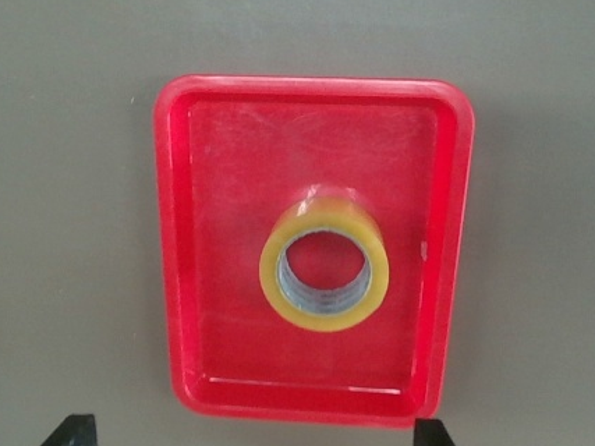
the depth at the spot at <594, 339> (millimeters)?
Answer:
512 millimeters
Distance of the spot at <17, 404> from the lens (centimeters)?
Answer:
59.6 centimeters
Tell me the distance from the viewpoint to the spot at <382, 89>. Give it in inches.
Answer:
17.2 inches
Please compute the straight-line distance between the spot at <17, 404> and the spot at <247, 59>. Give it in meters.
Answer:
0.459 meters
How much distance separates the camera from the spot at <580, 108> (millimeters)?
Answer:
449 millimeters
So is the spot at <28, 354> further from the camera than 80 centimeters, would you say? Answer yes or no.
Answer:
no
